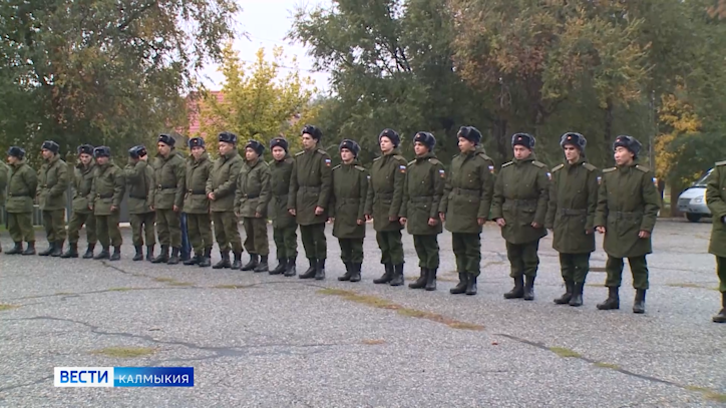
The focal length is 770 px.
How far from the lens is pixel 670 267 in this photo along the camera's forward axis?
12594mm

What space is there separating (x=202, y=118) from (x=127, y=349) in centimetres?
2710

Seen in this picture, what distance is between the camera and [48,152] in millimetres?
13391

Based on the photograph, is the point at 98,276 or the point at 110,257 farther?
the point at 110,257

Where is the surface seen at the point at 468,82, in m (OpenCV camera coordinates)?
(3.35, -3.84, 24.38)

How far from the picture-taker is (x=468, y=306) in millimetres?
8430

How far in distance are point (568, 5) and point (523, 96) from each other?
3.47m

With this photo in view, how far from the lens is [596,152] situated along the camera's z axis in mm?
25969

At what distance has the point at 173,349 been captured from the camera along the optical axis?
248 inches

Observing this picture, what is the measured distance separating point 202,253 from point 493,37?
43.6 ft

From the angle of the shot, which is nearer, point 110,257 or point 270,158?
point 110,257

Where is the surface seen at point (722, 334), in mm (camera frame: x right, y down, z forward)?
(3304, 1198, 7082)

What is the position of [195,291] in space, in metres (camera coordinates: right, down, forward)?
(-2.04, 1.06, 9.38)

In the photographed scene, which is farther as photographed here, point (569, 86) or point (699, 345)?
point (569, 86)

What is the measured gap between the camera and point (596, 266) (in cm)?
1283

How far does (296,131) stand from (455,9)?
417 inches

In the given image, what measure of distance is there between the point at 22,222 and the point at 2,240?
4.12 meters

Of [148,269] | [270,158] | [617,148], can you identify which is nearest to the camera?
[617,148]

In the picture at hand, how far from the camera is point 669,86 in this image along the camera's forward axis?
82.9ft

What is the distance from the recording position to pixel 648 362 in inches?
237

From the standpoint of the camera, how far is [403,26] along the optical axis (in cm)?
2594

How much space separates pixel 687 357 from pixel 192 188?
26.2ft

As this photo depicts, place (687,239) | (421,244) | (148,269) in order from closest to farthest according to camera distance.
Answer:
(421,244) → (148,269) → (687,239)
